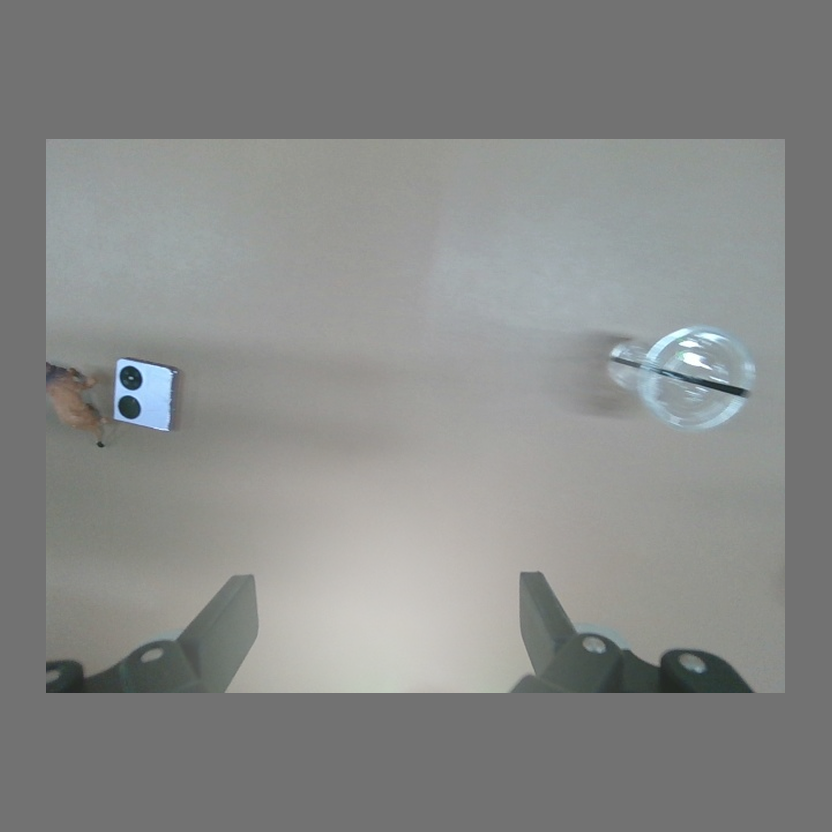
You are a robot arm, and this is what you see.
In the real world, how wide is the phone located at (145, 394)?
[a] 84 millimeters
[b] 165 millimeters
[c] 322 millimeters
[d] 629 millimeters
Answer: [a] 84 millimeters
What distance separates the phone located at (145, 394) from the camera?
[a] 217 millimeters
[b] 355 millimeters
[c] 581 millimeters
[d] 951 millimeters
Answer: [c] 581 millimeters
